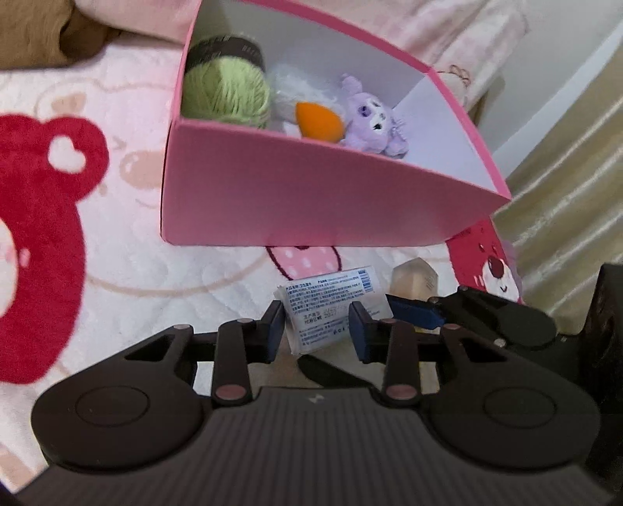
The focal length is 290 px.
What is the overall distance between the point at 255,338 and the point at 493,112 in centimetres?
88.8

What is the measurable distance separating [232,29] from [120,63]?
0.408 feet

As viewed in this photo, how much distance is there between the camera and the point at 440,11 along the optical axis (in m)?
0.266

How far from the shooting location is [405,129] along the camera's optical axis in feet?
1.084

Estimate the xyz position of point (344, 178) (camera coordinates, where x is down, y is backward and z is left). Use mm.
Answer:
(-33, -147, -15)

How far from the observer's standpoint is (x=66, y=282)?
12.7 centimetres

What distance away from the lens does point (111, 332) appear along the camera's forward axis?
131mm

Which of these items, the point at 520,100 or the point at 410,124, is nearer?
the point at 410,124

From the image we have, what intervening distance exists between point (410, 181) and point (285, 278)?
10.9cm

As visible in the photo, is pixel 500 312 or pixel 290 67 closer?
pixel 500 312

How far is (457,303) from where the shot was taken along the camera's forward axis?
18.0 cm

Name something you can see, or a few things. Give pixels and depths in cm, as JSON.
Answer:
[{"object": "purple plush", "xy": [370, 116], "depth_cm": 29.8}, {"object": "beige curtain", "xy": [564, 217], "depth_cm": 52.9}, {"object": "pink box", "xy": [311, 202], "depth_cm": 16.5}, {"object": "orange beak", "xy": [317, 120], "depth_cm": 25.5}, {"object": "white tissue packet", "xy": [319, 311], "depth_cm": 15.6}]

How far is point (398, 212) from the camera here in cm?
20.2

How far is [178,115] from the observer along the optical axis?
0.090 metres

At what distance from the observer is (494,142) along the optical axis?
78.1cm

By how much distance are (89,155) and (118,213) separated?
0.059 metres

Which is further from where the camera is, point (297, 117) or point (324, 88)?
point (324, 88)

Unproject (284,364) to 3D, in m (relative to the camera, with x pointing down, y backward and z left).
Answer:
(0.080, -0.177, 0.020)
